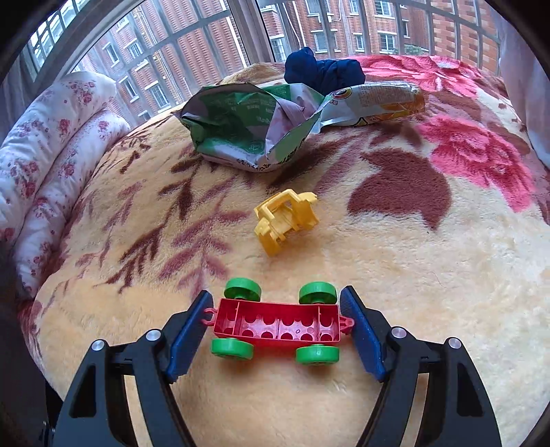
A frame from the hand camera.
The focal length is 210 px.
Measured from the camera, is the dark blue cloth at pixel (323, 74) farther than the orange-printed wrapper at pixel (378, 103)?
Yes.
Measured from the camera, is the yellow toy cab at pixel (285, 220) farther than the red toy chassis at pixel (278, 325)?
Yes.
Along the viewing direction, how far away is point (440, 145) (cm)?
16.3 centimetres.
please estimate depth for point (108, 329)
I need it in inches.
4.8 inches.
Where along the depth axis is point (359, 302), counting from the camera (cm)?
9.5 centimetres.
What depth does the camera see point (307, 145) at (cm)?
19.8 centimetres.
